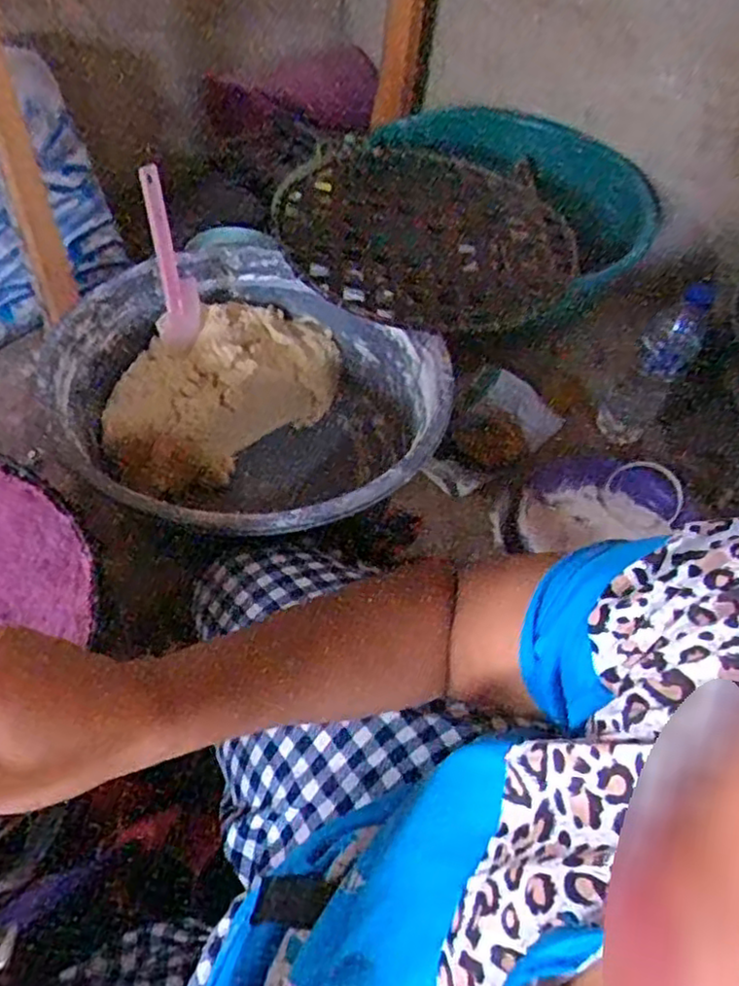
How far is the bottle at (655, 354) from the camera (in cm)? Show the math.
Edge pixels: (708, 281), (610, 442)
True size ≈ 23.6 cm
Size in pixels = √((708 - 610)² + (442 - 281)²) = 188 px
Focal length ≈ 690 px
Depth = focal length · true size / size in pixels = 690 · 23.6 / 188 = 86.6 cm
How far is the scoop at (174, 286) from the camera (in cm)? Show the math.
Edge pixels: (156, 166), (180, 347)
True size ≈ 20.0 cm
Size in pixels = √((180 - 156)² + (347 - 166)²) = 183 px
Depth = focal length · true size / size in pixels = 690 · 20.0 / 183 = 75.4 cm
